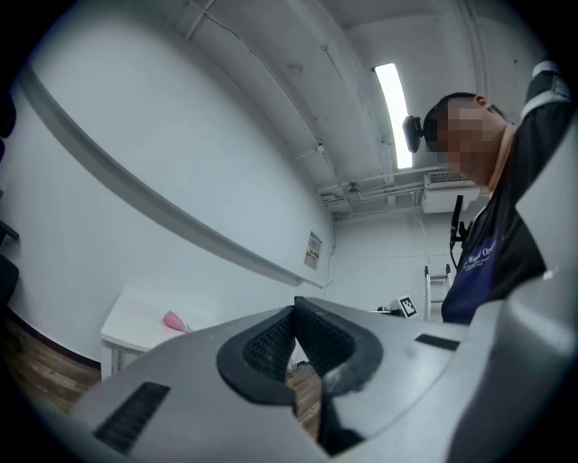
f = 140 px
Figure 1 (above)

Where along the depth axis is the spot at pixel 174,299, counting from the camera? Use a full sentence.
The z-distance from the camera to the spot at pixel 174,299 is 809 mm.

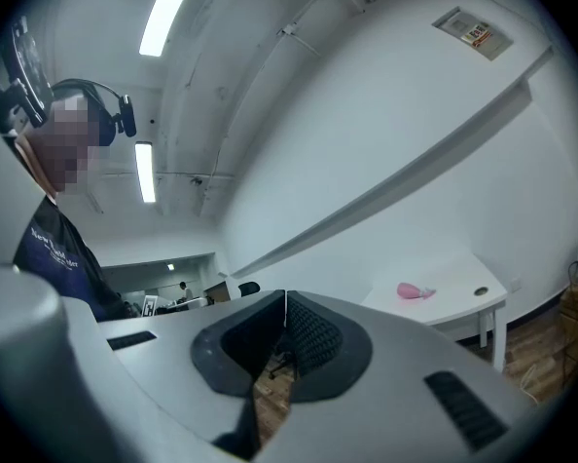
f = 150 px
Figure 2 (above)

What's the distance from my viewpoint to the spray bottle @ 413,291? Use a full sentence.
From the viewpoint of this photo, the spray bottle @ 413,291 is 637 mm away.

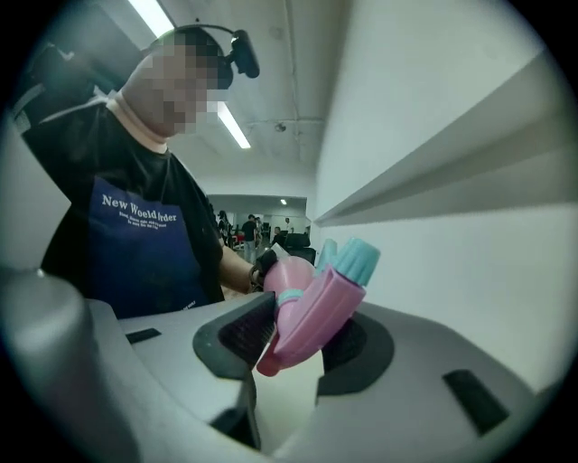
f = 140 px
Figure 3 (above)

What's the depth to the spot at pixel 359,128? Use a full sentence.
Along the camera's viewing axis, the spot at pixel 359,128 is 602 mm out.

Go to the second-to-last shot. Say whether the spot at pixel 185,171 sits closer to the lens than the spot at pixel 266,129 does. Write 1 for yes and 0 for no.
0

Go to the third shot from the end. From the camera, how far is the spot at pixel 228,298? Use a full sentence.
The spot at pixel 228,298 has a depth from the camera of 1183 mm.

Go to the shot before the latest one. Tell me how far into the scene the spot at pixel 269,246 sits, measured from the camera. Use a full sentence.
The spot at pixel 269,246 has a depth from the camera of 1892 mm.

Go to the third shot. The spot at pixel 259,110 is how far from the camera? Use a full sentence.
In camera coordinates, the spot at pixel 259,110 has a depth of 1888 mm.

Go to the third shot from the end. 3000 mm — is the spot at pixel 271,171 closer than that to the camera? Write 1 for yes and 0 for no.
1

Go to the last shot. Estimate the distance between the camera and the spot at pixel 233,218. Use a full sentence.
Relative to the camera, the spot at pixel 233,218 sits at a depth of 5059 mm.

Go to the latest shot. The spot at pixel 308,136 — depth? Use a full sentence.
Relative to the camera, the spot at pixel 308,136 sits at a depth of 2368 mm.

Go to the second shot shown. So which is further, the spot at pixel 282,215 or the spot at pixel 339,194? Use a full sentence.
Of the spot at pixel 282,215 and the spot at pixel 339,194, the one with the larger depth is the spot at pixel 282,215.

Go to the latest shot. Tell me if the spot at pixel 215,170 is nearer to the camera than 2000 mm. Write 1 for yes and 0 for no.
0

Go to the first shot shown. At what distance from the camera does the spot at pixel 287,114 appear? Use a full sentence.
In camera coordinates, the spot at pixel 287,114 has a depth of 1489 mm.

